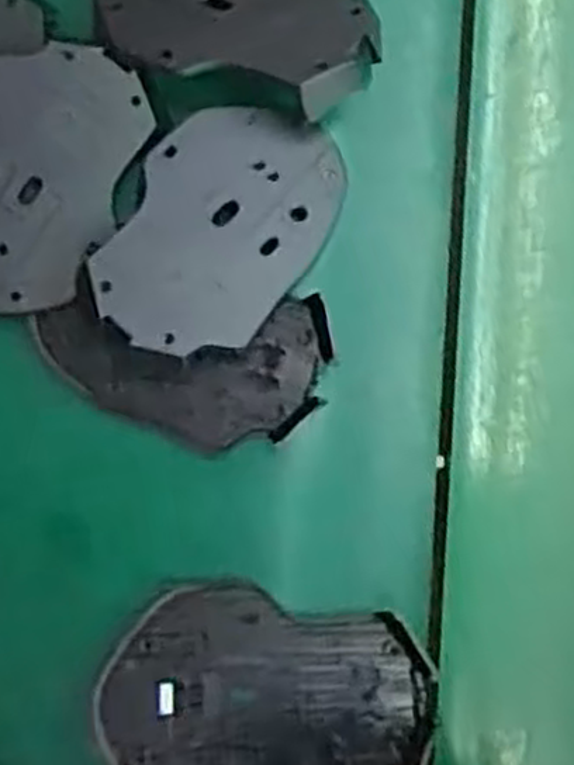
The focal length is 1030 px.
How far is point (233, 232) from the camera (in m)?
0.384
